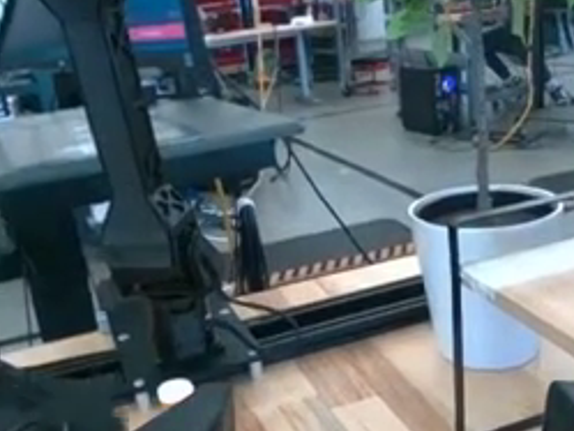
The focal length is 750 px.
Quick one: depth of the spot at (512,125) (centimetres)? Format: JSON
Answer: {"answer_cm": 476.9}
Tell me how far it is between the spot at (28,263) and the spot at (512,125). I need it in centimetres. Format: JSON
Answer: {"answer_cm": 417.1}
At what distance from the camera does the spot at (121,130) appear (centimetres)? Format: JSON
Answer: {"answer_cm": 60.7}
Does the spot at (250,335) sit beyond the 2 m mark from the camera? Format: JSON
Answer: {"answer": false}
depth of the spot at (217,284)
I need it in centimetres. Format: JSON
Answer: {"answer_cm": 69.0}
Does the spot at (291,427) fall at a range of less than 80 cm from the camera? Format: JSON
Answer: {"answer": true}
